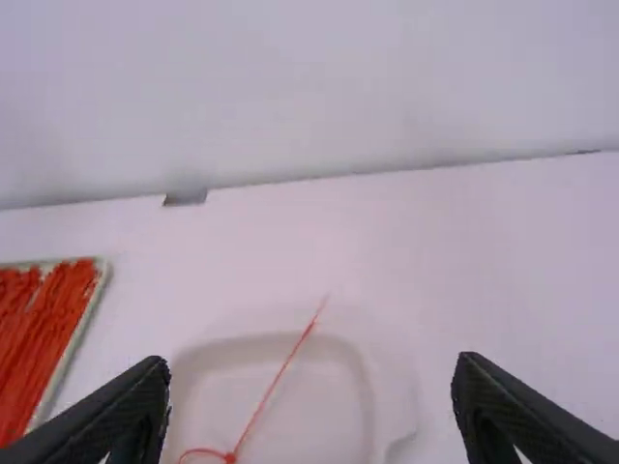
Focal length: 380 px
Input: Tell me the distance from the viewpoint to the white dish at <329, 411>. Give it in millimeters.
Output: About 323 millimeters from the camera.
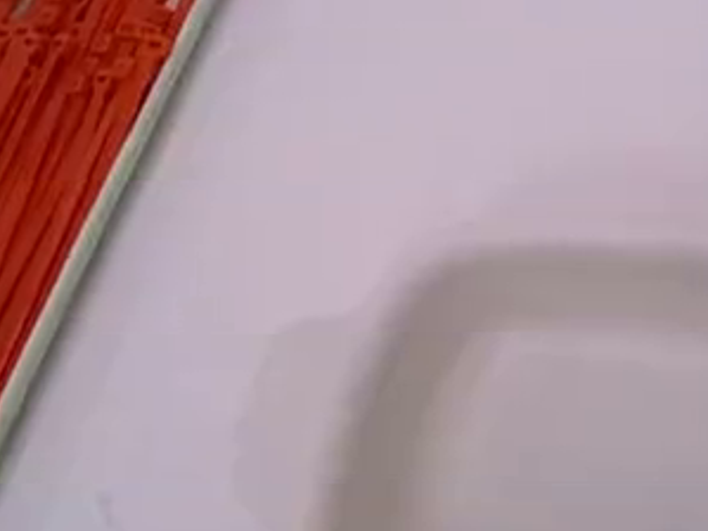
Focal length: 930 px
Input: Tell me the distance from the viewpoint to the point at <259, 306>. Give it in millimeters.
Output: About 321 millimeters from the camera.
